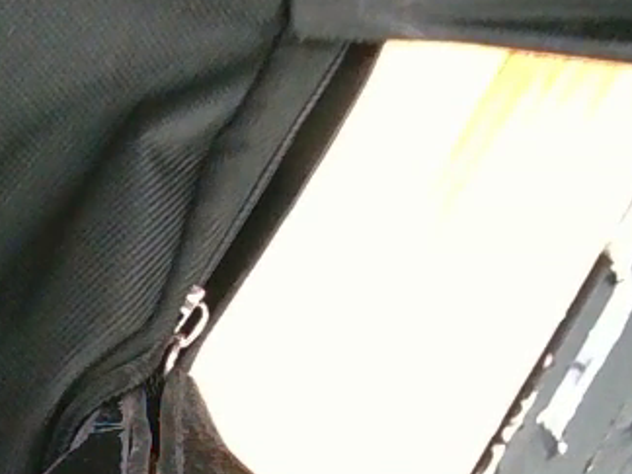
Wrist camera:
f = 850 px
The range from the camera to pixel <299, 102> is 151 mm.
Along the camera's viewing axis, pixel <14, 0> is 127 mm out.
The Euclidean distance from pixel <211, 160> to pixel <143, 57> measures 21 mm.
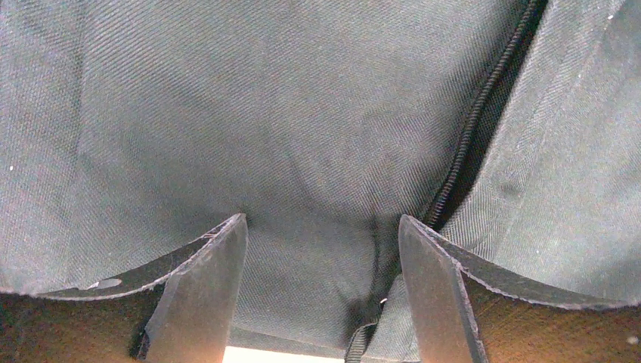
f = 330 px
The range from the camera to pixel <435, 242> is 108 mm.
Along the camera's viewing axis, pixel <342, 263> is 161 mm out.
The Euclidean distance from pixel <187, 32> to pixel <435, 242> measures 118 mm.
